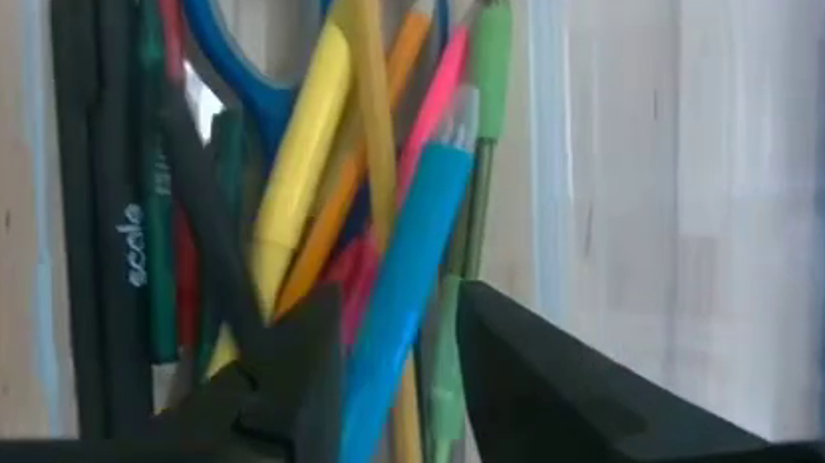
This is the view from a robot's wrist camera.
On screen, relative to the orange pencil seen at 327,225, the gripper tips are lower.
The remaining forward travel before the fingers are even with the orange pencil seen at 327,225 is 5.5 centimetres.
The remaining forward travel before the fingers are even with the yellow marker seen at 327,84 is 6.4 centimetres.
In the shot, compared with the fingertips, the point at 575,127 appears higher.
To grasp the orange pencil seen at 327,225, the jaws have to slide left.
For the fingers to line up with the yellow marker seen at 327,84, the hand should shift 1.4 centimetres to the left.
